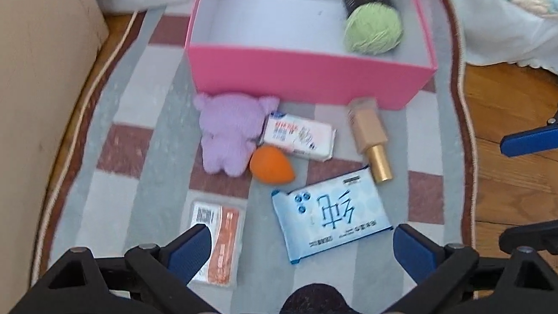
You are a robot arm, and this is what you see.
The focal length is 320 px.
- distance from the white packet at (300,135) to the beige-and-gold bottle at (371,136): 8.5 centimetres
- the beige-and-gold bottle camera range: 37.7 centimetres
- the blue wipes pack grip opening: 7.4 centimetres
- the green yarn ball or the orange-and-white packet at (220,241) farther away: the green yarn ball
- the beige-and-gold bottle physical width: 4.0 centimetres
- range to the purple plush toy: 34.4 centimetres
